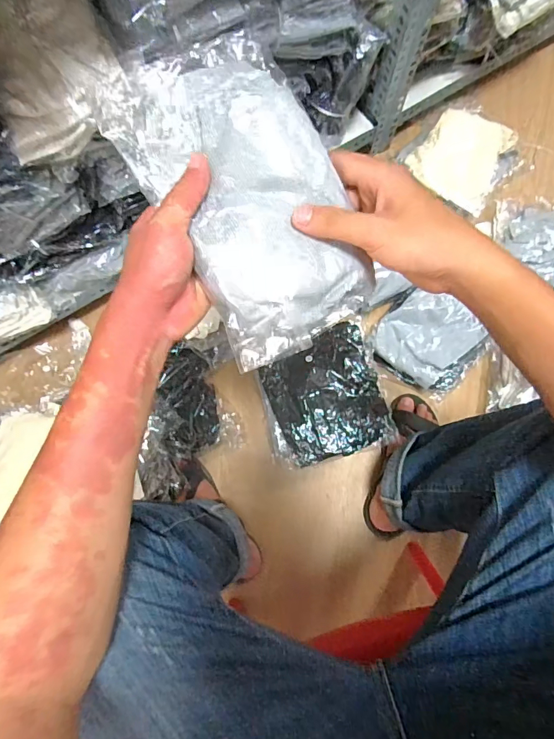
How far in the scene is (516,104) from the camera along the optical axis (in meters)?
1.00

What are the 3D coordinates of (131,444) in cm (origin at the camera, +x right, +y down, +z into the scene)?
(-10.4, 5.3, 30.5)

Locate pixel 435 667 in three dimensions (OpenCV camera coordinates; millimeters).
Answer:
(133, 250, 358)

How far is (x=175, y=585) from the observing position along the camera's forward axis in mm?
355

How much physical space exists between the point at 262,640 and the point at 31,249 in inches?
28.62

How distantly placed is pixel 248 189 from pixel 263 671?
0.38 m

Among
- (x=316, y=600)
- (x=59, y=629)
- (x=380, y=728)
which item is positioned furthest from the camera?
(x=316, y=600)

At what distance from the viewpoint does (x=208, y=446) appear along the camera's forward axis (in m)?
0.77

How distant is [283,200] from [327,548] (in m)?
0.66

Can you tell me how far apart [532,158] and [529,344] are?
0.89 m

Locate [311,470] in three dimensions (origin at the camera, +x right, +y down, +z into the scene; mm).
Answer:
(65, 193, 813)

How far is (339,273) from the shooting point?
0.33 meters

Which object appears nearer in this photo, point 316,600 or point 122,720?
point 122,720

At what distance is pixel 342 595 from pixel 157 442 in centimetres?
43.1

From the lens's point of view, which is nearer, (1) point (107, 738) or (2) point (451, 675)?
(1) point (107, 738)

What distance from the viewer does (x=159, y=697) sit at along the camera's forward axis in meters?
0.32

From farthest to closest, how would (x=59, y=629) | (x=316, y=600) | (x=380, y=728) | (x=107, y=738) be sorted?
(x=316, y=600) > (x=380, y=728) > (x=107, y=738) > (x=59, y=629)

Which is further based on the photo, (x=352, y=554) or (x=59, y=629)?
(x=352, y=554)

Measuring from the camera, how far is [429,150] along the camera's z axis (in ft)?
2.99

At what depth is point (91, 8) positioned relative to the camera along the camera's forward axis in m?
0.56

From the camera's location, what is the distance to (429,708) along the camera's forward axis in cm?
34.6

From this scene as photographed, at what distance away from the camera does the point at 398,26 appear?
2.340 ft

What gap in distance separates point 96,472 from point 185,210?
0.629 ft
